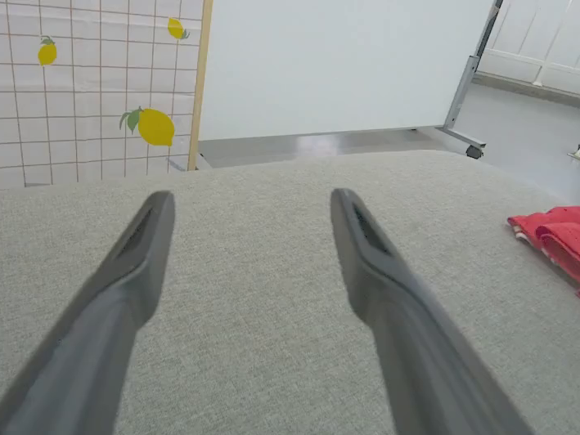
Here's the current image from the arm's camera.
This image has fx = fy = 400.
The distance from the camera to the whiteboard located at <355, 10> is 115.0 cm.
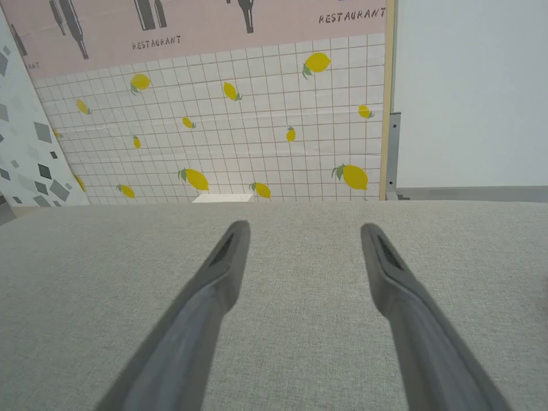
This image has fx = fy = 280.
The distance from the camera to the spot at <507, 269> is 27.0 cm.
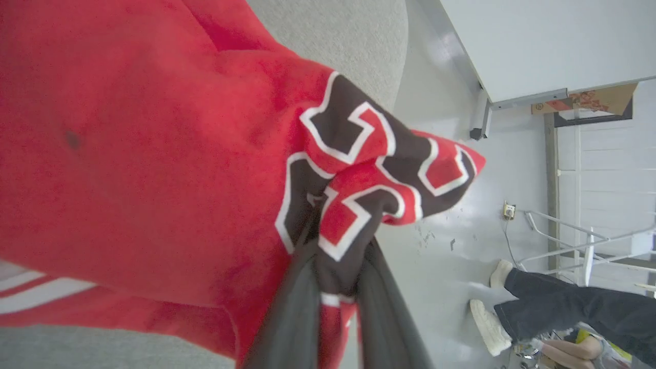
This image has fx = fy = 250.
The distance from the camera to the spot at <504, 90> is 113.3 cm.
